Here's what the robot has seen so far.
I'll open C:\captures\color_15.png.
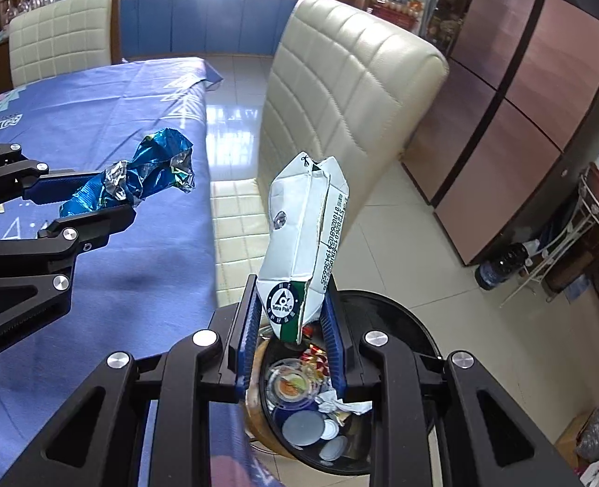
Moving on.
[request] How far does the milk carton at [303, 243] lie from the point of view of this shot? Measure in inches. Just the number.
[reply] 3.8
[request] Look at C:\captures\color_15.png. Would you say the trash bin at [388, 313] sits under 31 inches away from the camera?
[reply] Yes
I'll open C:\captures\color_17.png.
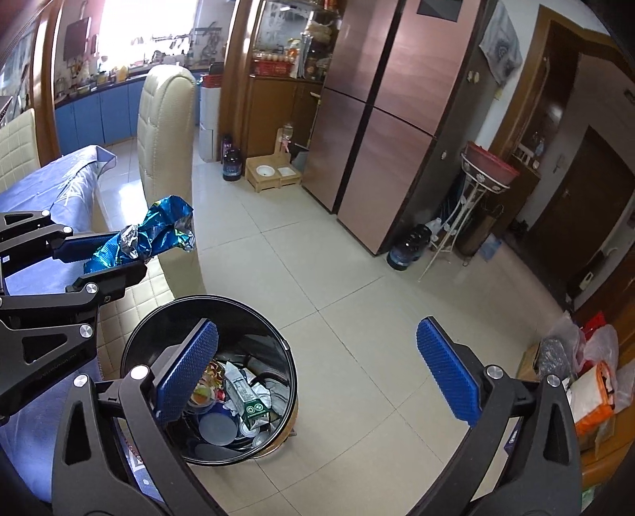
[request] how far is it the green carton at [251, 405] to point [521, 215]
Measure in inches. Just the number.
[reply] 146.2
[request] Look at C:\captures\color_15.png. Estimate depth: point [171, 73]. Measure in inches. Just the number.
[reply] 18.3
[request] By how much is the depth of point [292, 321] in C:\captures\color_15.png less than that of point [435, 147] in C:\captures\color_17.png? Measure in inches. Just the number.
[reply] 34.4
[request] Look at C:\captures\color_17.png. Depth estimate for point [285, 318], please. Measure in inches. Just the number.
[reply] 41.9
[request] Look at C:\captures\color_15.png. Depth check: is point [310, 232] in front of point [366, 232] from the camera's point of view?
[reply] Yes
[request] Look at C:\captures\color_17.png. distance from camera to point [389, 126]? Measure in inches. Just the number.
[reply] 41.6
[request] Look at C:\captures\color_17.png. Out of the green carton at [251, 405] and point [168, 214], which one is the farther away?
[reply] green carton at [251, 405]
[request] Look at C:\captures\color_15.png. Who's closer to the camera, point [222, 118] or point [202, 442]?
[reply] point [202, 442]
